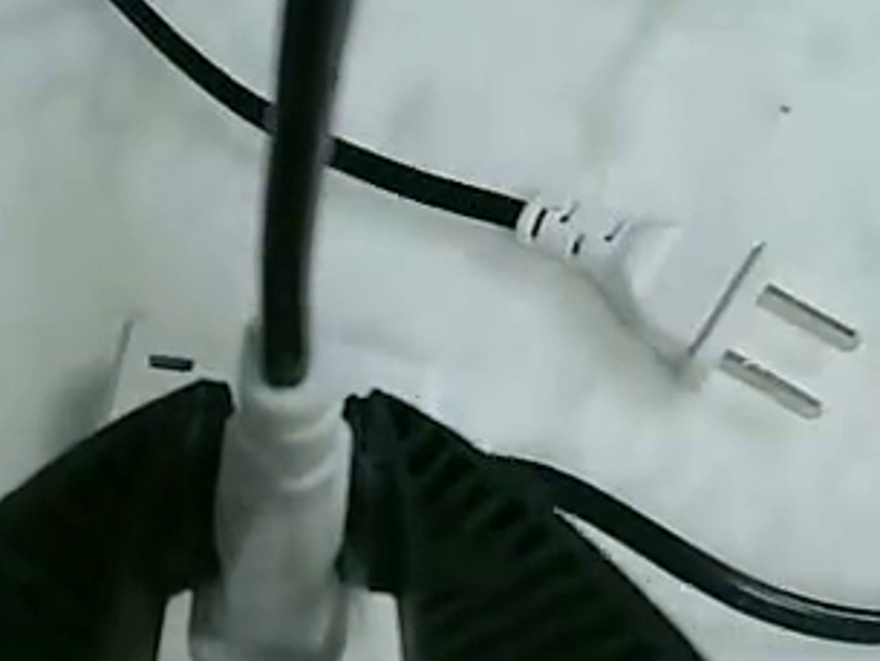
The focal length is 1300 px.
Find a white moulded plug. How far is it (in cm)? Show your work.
Location: (269, 564)
Endpoints: (214, 500), (345, 523)
Apparent size = sqrt((345 - 214)^2 + (523 - 500)^2) = 133 px
Physical size ≈ 1.3 cm
Distance = focal length * physical size / apparent size = 1300 * 1.3 / 133 = 12.7 cm
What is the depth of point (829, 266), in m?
0.204
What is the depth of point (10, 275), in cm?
22.0
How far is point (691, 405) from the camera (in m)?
0.197
